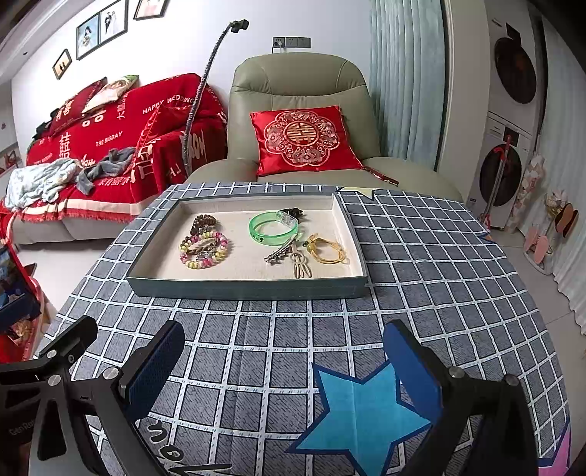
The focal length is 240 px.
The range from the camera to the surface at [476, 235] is 0.380 meters.
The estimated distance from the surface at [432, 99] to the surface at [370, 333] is 1.052 meters.
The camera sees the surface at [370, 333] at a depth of 0.224 meters.
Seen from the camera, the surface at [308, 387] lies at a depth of 0.180 meters.
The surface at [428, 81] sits 0.735 meters from the camera.
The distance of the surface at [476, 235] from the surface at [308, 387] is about 0.439 meters.
